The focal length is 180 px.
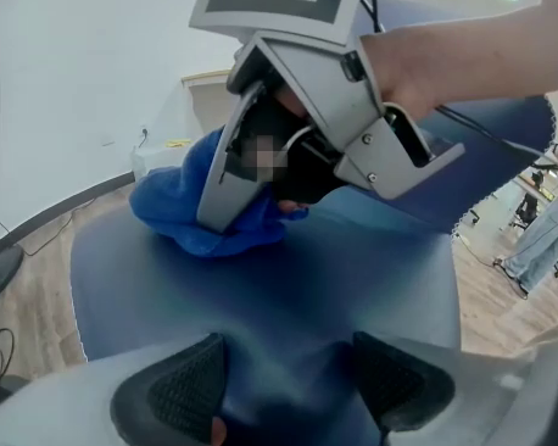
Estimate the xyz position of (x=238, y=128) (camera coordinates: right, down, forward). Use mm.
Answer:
(-25, -59, 108)

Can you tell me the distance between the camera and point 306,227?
19.6 cm

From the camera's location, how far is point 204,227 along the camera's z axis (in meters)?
0.145

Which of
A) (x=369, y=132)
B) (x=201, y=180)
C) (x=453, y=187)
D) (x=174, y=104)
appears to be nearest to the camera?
(x=369, y=132)

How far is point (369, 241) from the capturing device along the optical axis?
0.188 metres

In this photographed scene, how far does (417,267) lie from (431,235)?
4.14 inches

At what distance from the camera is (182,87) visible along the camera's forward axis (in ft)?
4.082

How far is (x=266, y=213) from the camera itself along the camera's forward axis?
0.145 metres

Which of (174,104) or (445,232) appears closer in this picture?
(445,232)

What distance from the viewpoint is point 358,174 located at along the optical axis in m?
0.115

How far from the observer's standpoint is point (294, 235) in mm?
181

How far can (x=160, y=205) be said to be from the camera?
14.0 cm

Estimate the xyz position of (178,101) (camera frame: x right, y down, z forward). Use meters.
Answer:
(-0.817, -0.995, 1.283)

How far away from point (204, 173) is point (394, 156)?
0.430 ft

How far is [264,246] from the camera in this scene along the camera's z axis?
0.163 metres

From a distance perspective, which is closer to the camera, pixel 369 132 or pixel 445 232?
pixel 369 132

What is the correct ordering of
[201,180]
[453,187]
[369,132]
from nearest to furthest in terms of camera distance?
[369,132] < [201,180] < [453,187]

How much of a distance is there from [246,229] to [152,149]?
1.377 metres

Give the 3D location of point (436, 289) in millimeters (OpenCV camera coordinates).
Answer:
(158, 64, 139)

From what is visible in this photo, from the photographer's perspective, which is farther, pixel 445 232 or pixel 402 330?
pixel 445 232

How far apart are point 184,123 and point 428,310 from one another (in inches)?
72.95

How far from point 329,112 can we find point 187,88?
5.838 ft

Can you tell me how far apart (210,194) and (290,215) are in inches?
2.62
